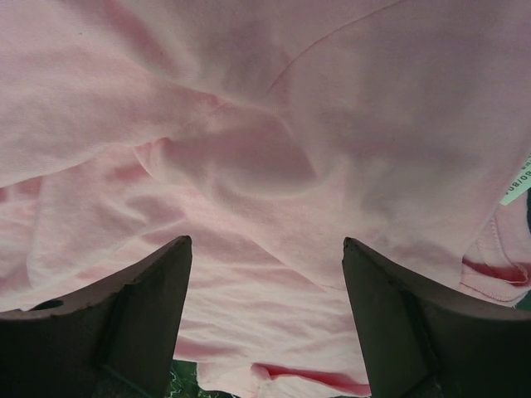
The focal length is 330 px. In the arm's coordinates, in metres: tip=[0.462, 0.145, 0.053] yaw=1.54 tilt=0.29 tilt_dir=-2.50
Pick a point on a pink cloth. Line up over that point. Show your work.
Pink cloth: at (268, 130)
Going straight down, the gripper lands at: (277, 200)
Error right in the image ≈ -0.005 m
Error up in the image ≈ 0.039 m
Image right, in the arm's axes = (cos(yaw), sin(yaw)) = (cos(1.54), sin(1.54)) = (0.031, 1.000)
Image up, in the arm's axes = (-sin(yaw), cos(yaw)) = (-1.000, 0.031)
Move = error right × image right + error up × image up = -0.005 × (0.031, 1.000) + 0.039 × (-1.000, 0.031) = (-0.039, -0.004) m
New position = tip + move = (0.462, 0.145) + (-0.039, -0.004) = (0.423, 0.141) m
Distance to move = √((-0.039)² + (-0.004)²) = 0.039 m
Lined up already (within 0.02 m)? 0.039 ≥ 0.02, so no
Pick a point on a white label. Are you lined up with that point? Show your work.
White label: at (515, 192)
Going straight down, the gripper lands at: (277, 200)
Error right in the image ≈ 0.111 m
Error up in the image ≈ 0.018 m
Image right, in the arm's axes = (cos(yaw), sin(yaw)) = (cos(1.54), sin(1.54)) = (0.031, 1.000)
Image up, in the arm's axes = (-sin(yaw), cos(yaw)) = (-1.000, 0.031)
Move = error right × image right + error up × image up = 0.111 × (0.031, 1.000) + 0.018 × (-1.000, 0.031) = (-0.015, 0.112) m
New position = tip + move = (0.462, 0.145) + (-0.015, 0.112) = (0.447, 0.257) m
Distance to move = √((-0.015)² + 0.112²) = 0.113 m
Lined up (within 0.02 m)? 0.113 ≥ 0.02, so no
